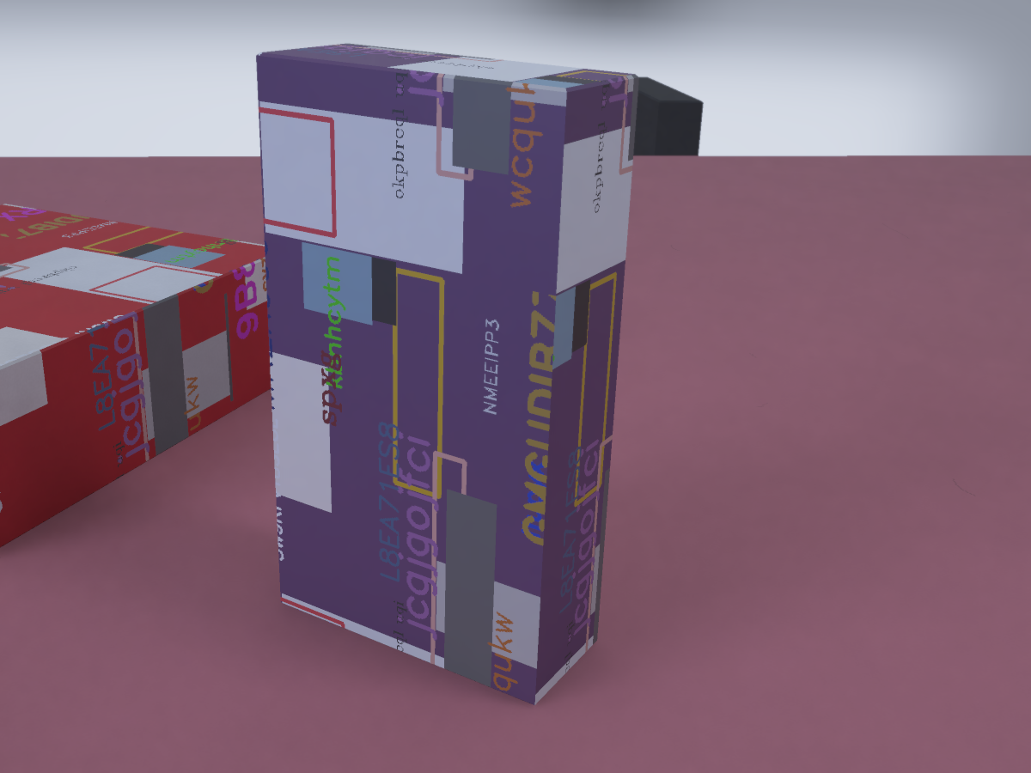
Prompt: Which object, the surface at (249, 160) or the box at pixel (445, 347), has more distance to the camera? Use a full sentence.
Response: Given the surface at (249, 160) and the box at pixel (445, 347), the farther one from the lens is the surface at (249, 160).

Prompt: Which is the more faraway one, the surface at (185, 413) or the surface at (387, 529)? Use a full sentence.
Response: Given the surface at (185, 413) and the surface at (387, 529), the farther one from the lens is the surface at (185, 413).

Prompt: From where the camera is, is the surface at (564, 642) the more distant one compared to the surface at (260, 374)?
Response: No.

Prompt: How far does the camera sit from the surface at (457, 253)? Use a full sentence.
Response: The range from the camera to the surface at (457, 253) is 29.1cm.

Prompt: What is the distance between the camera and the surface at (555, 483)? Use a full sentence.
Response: The distance between the lens and the surface at (555, 483) is 30.3cm.

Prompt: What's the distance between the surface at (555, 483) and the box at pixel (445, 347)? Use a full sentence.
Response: Between the surface at (555, 483) and the box at pixel (445, 347), the distance is 4.6cm.

